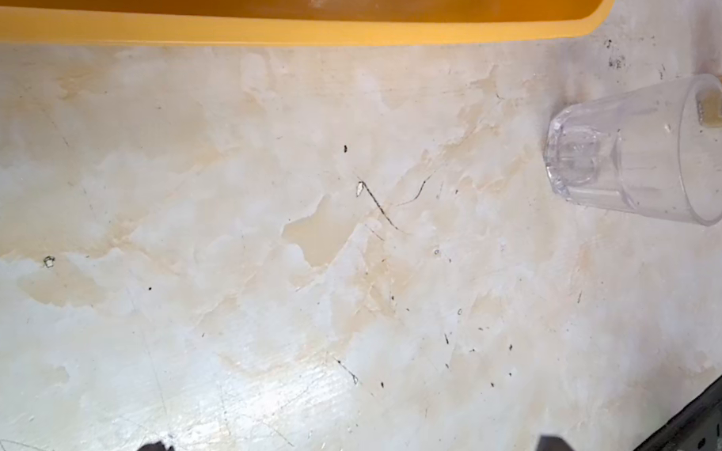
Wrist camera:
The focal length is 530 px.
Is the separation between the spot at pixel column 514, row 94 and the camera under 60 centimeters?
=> yes
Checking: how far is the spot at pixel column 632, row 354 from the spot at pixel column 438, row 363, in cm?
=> about 22.0 centimeters
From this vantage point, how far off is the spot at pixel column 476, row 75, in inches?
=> about 12.8 inches
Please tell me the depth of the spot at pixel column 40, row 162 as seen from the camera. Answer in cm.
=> about 19.0 centimeters
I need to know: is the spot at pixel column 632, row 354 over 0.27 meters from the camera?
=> yes
